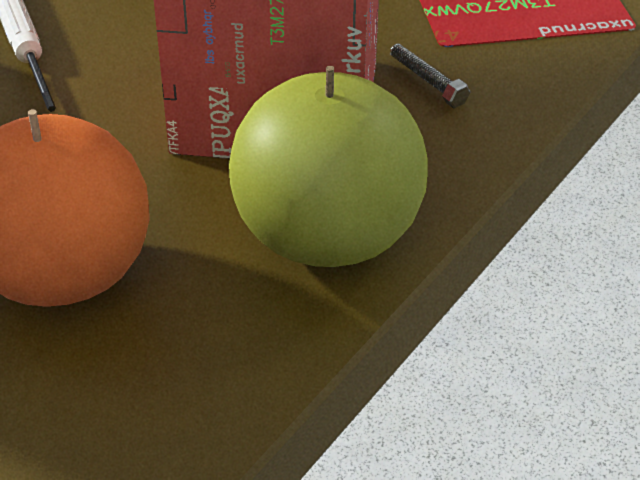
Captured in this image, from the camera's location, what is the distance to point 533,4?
522 millimetres

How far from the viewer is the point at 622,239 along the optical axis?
5.212 ft

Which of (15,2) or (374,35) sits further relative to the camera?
(15,2)

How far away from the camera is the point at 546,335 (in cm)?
146.1

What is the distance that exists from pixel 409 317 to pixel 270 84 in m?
0.095

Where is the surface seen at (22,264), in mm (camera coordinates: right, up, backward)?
(-87, -7, -353)

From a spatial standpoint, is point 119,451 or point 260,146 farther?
point 260,146

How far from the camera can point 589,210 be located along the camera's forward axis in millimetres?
1631

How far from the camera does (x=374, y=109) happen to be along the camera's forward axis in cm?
37.1

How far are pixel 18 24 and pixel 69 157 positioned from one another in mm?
155

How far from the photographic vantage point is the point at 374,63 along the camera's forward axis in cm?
47.5

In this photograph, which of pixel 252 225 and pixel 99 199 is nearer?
pixel 99 199

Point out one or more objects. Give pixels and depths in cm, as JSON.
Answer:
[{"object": "bolt", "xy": [433, 77], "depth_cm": 47.1}]

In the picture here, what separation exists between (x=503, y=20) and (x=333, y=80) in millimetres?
168

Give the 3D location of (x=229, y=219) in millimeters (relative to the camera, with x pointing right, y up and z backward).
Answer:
(-32, 7, -419)

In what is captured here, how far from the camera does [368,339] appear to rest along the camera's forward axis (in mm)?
378

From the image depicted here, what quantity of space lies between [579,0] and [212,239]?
0.215 metres

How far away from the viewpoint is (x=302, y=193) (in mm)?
363
